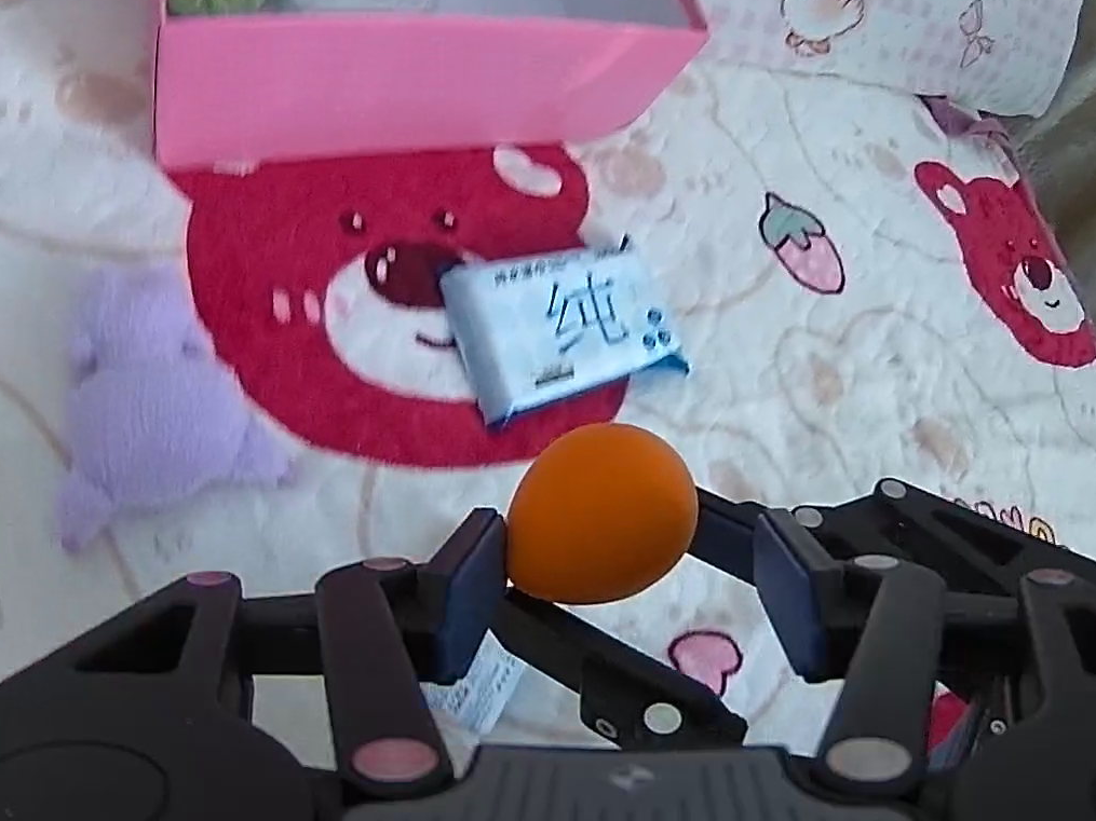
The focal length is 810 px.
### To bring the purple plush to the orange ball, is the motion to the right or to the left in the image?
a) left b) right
b)

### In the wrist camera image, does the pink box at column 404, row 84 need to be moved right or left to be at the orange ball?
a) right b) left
a)

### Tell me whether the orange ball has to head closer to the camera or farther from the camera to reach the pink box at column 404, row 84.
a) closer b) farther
b)

